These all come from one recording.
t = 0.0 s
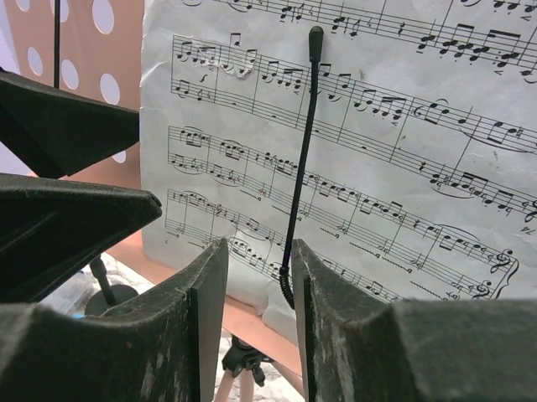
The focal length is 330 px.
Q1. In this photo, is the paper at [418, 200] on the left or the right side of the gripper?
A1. right

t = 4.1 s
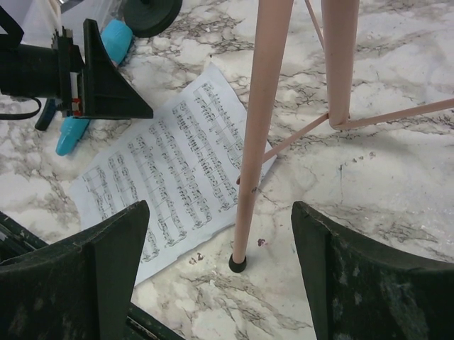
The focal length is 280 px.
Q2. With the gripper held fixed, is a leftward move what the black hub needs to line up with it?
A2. No.

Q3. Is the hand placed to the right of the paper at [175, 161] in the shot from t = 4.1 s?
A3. Yes.

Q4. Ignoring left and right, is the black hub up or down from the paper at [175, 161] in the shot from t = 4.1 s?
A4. up

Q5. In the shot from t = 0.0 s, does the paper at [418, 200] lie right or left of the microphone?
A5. right

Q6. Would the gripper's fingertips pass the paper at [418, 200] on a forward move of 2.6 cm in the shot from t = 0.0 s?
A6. Yes.

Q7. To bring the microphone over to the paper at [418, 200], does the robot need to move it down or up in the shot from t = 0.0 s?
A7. down

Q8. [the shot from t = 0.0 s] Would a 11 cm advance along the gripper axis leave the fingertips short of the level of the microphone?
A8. No.

